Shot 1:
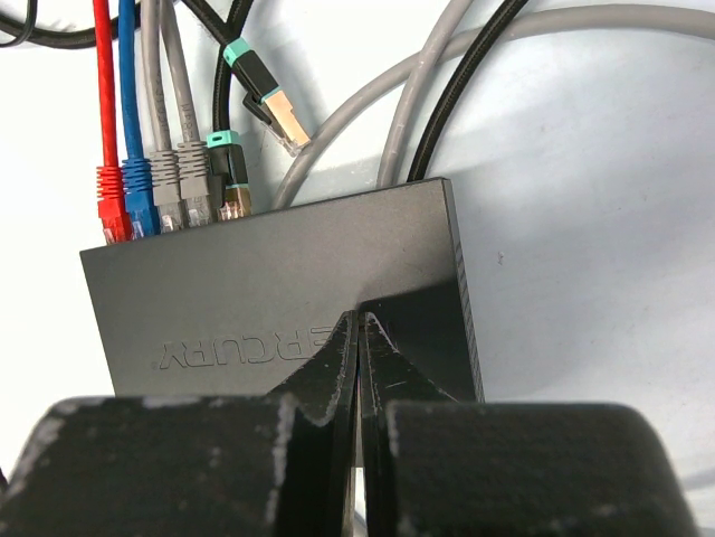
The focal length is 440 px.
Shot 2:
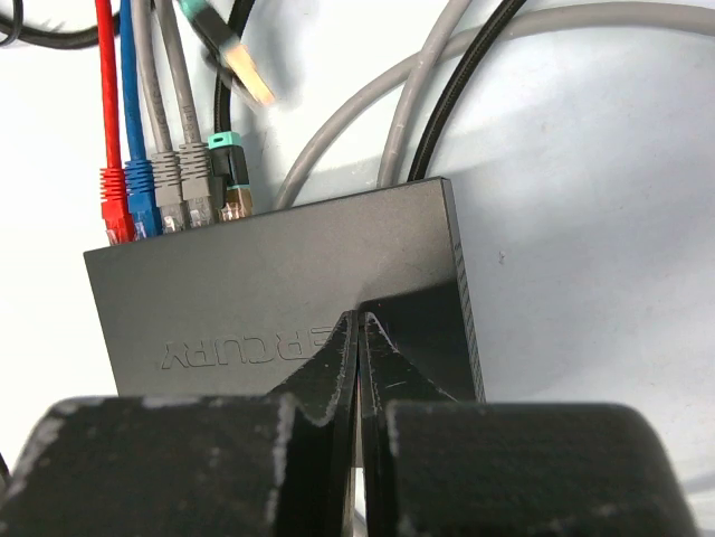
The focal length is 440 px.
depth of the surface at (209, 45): 15.8 centimetres
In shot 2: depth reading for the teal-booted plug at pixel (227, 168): 16.2 centimetres
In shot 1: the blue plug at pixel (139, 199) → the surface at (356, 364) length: 13.1 centimetres
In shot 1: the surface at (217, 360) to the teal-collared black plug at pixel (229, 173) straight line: 7.3 centimetres
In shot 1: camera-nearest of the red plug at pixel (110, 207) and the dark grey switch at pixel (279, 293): the dark grey switch
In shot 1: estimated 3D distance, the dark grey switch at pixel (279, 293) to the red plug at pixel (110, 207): 9.0 centimetres
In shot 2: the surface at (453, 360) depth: 14.3 centimetres
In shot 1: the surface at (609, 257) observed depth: 15.5 centimetres
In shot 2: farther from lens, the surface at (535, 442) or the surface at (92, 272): the surface at (92, 272)
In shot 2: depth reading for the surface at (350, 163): 17.4 centimetres
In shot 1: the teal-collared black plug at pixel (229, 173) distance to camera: 16.5 centimetres
